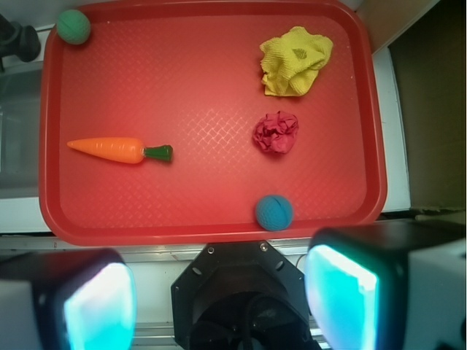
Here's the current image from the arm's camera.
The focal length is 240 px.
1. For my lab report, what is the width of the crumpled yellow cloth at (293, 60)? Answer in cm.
around 7.8 centimeters
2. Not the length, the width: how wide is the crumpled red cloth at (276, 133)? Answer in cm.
around 4.7 centimeters
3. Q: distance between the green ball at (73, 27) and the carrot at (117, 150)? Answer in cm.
around 15.6 centimeters
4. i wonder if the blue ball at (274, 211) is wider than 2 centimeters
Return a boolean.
true
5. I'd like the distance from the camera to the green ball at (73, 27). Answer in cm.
around 26.0 centimeters
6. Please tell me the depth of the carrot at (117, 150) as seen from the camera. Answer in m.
around 0.264 meters
